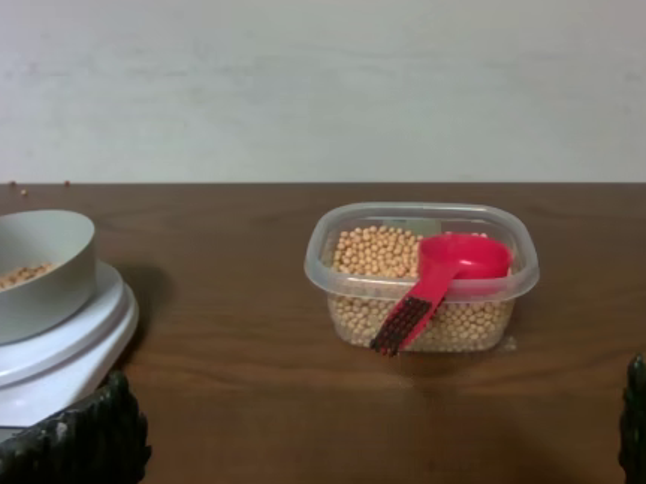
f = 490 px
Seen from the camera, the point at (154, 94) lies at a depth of 60.3 centimeters.
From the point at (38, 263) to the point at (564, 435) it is 40.0 centimeters.
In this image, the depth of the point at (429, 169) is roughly 61.2 centimeters.
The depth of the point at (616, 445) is 26.3 centimeters.
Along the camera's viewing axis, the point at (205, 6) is 54.9 centimeters out.
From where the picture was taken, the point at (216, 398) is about 32.9 centimeters away.
